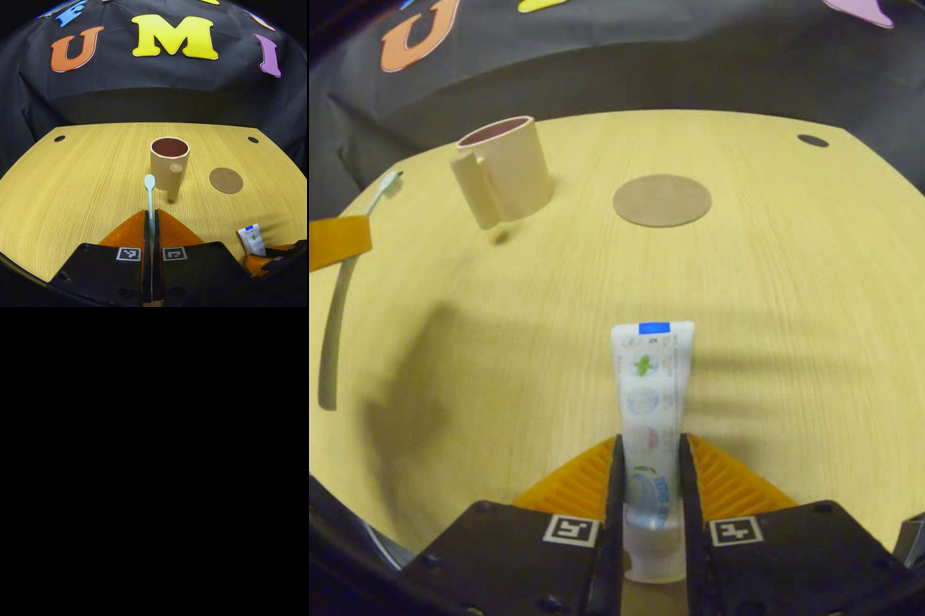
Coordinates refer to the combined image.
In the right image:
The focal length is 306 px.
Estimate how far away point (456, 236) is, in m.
0.255
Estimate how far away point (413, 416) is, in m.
0.148
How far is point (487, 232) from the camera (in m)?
0.256
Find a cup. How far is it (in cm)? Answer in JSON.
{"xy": [504, 168], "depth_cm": 21.3}
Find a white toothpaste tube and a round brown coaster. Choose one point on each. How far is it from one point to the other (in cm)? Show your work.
White toothpaste tube: pixel (651, 383), depth ≈ 13.2 cm
Round brown coaster: pixel (661, 200), depth ≈ 26.8 cm
Difference in the image plane ≈ 15.0 cm
Depth difference = 26.8 − 13.2 = 13.6 cm
Straight-line distance = √(difference in the image plane² + depth difference²) = √(15.0² + 13.6²) = 20.2 cm
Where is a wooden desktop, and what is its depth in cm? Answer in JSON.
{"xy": [857, 335], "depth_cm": 17.9}
